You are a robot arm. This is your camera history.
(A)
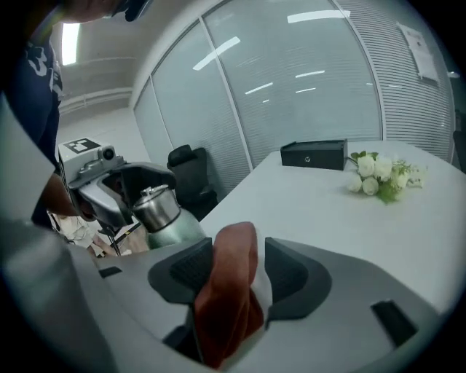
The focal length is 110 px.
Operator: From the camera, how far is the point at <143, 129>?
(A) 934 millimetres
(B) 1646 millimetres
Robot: B
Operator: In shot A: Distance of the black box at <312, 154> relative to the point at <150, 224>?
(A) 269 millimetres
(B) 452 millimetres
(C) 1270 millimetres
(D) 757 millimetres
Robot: B
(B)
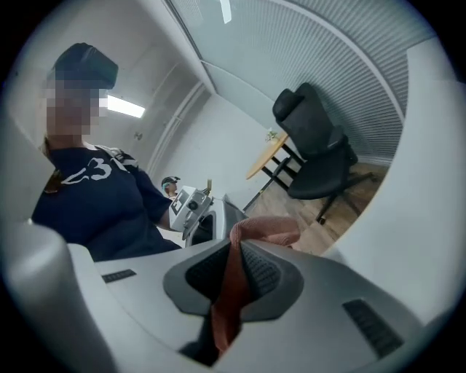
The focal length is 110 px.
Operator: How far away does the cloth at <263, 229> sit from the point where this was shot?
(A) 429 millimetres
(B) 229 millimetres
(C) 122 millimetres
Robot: C
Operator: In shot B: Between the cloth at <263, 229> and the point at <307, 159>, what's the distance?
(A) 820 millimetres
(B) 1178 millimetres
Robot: B
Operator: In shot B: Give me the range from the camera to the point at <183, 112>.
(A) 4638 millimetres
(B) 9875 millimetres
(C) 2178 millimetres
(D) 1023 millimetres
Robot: C
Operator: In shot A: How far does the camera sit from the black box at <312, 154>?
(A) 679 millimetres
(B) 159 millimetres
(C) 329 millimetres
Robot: C
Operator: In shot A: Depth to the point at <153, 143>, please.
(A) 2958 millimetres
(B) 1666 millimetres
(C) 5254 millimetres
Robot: B
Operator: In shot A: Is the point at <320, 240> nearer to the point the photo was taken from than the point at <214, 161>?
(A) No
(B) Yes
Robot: B
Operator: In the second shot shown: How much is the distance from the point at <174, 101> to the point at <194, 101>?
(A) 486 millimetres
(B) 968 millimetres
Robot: A
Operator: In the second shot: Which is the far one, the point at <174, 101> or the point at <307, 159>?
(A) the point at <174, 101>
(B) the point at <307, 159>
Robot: A
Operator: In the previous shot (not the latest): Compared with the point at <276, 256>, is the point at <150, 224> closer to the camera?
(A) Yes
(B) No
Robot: B
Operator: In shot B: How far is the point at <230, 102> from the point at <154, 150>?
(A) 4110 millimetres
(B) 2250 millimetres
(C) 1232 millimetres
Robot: B
